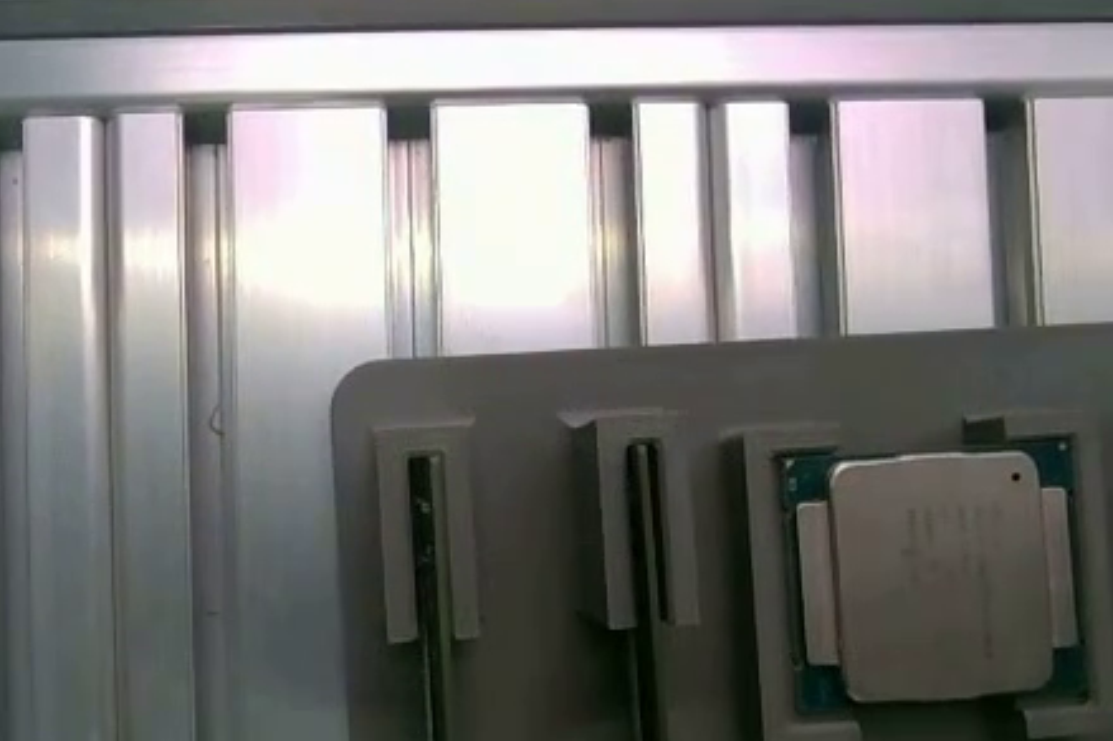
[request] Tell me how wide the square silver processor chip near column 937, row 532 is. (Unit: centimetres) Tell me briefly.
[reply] My estimate is 3.7 cm.
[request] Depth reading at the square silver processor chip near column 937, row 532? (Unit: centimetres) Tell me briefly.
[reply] 17.3 cm or so.
